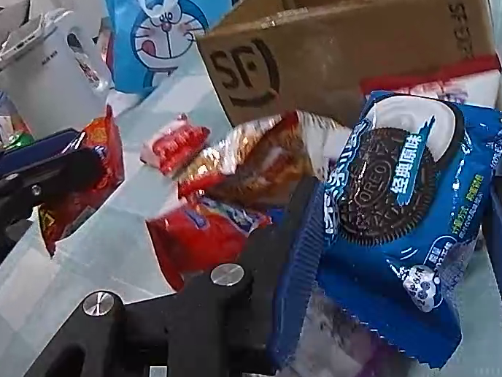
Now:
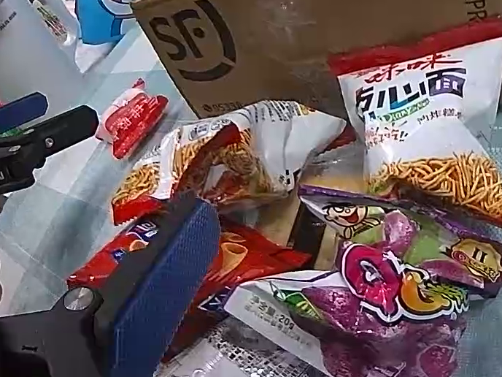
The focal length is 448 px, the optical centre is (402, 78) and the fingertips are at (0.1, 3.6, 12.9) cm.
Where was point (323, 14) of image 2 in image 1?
[351, 54]
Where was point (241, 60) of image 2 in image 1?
[283, 90]
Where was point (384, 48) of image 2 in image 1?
[402, 79]
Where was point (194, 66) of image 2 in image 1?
[244, 94]
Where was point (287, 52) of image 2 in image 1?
[321, 84]
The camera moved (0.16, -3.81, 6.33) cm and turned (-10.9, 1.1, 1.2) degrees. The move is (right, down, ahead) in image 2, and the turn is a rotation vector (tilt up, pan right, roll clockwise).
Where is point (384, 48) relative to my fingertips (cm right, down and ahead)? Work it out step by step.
Same point in image 1: (402, 79)
Lens distortion: small
Corrected for the turn = (402, 79) rotated by (10.9, -1.1, -1.2) degrees = (392, -7)
Shift in y = -7 - 48 = -55 px
Pixels from centre = -7 - 78 = -85 px
Depth = (focal length * move down - pixels from centre * move ahead) / shift = (448 * (-3.81) - (-85) * 6.33) / (-55) = (-1706.88 - (-538.05)) / (-55) = -1168.83 / (-55) = 21.3 cm
Right of the camera = (x - centre x) * depth / focal length = (384 - 402) * 21.3 / 448 = -0.9 cm
Down from the camera = (y - centre y) * depth / focal length = (48 - 78) * 21.3 / 448 = -1.4 cm
From the fingertips = (right, down, depth) - fingertips = (-0.9, -1.4, 21.3) - (0.1, 3.6, 12.9) = (-1.0, -5.0, 8.4) cm
Would closing now pinch that exact spot? no
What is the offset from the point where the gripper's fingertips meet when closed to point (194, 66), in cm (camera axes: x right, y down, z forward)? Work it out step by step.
Same point in image 1: (244, 94)
Lens distortion: noticeable, but triangulation still works here
Corrected for the turn = (244, 94) rotated by (10.9, -1.1, -1.2) degrees = (232, 12)
Shift in y = 12 - 66 = -54 px
Pixels from centre = 12 - 78 = -66 px
Depth = (focal length * move down - pixels from centre * move ahead) / shift = (448 * (-3.81) - (-66) * 6.33) / (-54) = (-1706.88 - (-417.78)) / (-54) = -1289.1 / (-54) = 23.9 cm
Right of the camera ≈ -12.0 cm
Down from the camera ≈ -0.7 cm
From the fingertips = (right, down, depth) - fingertips = (-12.0, -0.7, 23.9) - (0.1, 3.6, 12.9) = (-12.1, -4.3, 11.0) cm
Would closing now pinch that exact spot? no
